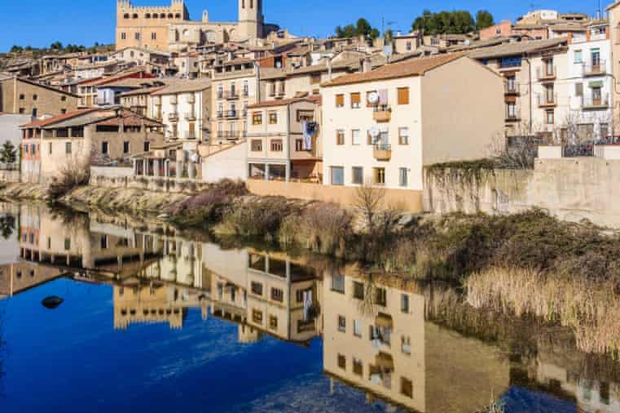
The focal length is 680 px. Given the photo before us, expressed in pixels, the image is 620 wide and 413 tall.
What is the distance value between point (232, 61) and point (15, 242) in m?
26.5

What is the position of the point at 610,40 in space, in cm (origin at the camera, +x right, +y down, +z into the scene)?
(1545, -853, 3531)

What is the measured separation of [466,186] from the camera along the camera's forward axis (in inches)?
1039

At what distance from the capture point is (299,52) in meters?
59.7

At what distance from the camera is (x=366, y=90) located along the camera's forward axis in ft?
105

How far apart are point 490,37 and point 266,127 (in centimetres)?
2311

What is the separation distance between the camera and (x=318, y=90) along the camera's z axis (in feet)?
145

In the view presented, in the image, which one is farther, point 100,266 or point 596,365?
point 100,266

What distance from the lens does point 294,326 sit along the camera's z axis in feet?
61.1

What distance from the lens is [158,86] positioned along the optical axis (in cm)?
6467

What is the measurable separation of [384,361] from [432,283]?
658 centimetres

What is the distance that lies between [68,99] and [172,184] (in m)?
29.8

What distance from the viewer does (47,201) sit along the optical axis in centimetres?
5040

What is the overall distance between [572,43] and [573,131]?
25.5ft

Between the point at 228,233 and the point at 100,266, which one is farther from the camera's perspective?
the point at 228,233

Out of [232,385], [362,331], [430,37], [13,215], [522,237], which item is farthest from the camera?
[430,37]

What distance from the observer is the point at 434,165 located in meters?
28.1

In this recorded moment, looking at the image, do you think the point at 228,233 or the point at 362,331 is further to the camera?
the point at 228,233

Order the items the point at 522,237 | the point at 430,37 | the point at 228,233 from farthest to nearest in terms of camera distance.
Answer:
the point at 430,37 → the point at 228,233 → the point at 522,237

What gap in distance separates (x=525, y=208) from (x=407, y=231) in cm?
433

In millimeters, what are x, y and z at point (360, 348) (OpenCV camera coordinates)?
(1199, 3383, 16217)

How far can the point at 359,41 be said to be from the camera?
67.7m

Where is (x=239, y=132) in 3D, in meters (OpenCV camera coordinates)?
(-5.28, -5.49, 50.37)
